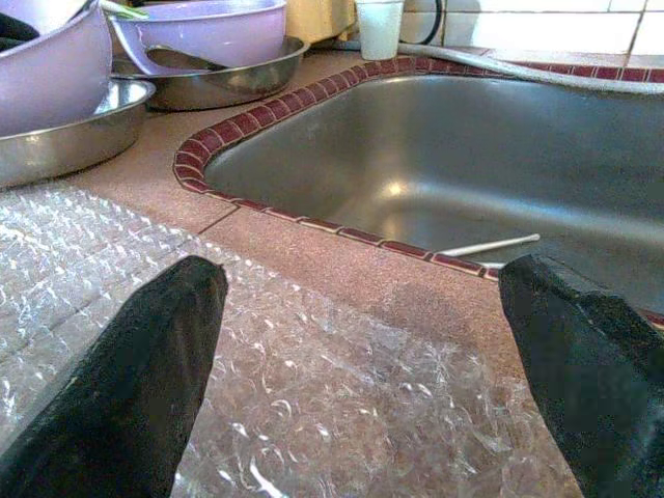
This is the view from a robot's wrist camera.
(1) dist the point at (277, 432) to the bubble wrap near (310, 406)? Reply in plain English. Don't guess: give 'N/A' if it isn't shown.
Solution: Between the point at (277, 432) and the bubble wrap near (310, 406), the distance is 1.0cm.
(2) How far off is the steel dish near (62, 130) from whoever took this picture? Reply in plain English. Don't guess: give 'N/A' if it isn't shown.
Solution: The steel dish near (62, 130) sits 20.2cm from the camera.
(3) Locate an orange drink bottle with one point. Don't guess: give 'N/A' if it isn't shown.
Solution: N/A
